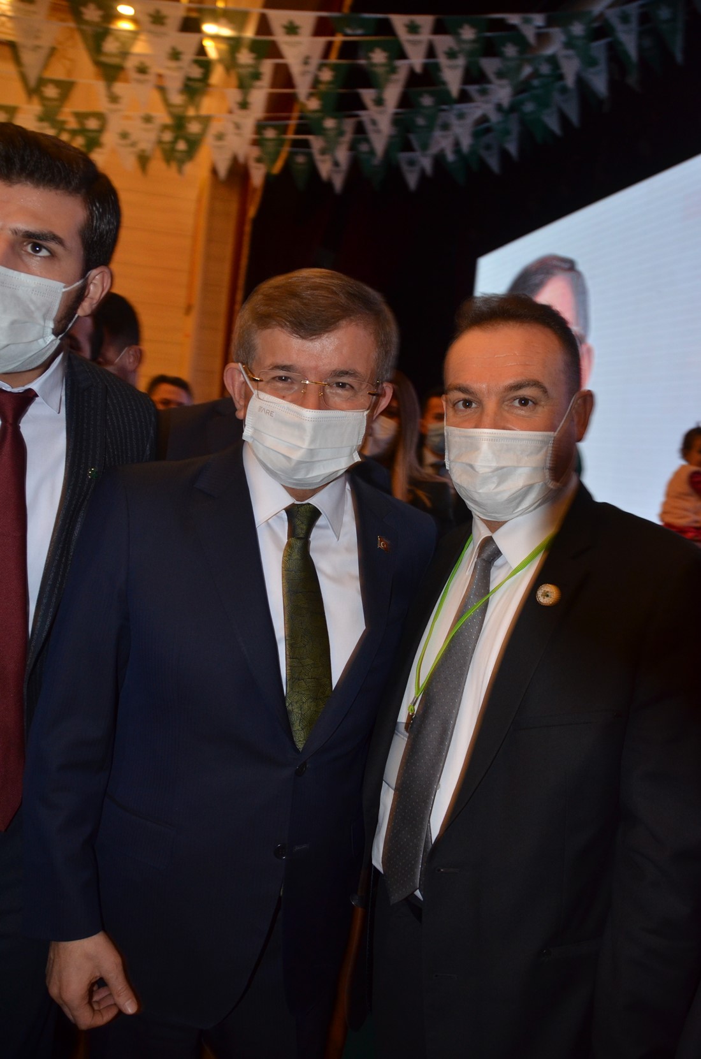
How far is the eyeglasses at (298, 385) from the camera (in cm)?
95.2
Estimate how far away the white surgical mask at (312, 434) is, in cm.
93.6
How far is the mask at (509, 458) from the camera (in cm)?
91.5
